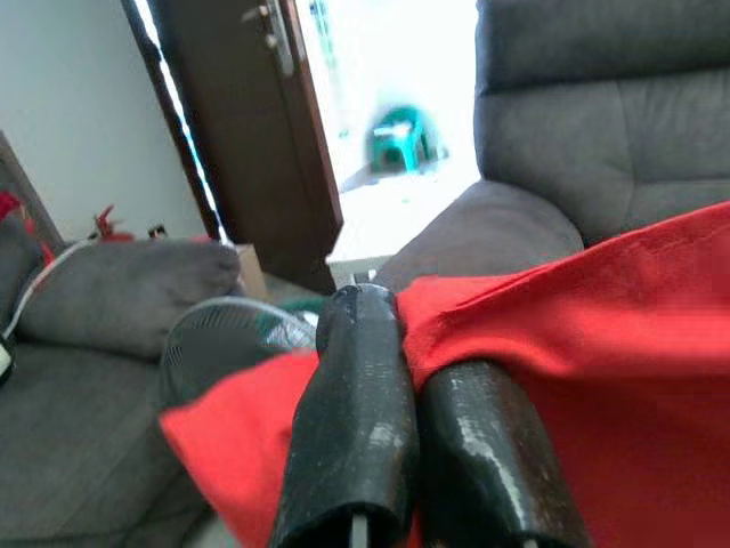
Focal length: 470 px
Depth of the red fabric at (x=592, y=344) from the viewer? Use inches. 2.5
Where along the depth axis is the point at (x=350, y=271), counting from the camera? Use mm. 1264
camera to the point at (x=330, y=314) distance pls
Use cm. 8.0
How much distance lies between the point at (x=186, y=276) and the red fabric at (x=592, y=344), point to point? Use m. 0.894
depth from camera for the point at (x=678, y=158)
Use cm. 79.0
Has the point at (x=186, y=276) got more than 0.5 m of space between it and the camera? Yes
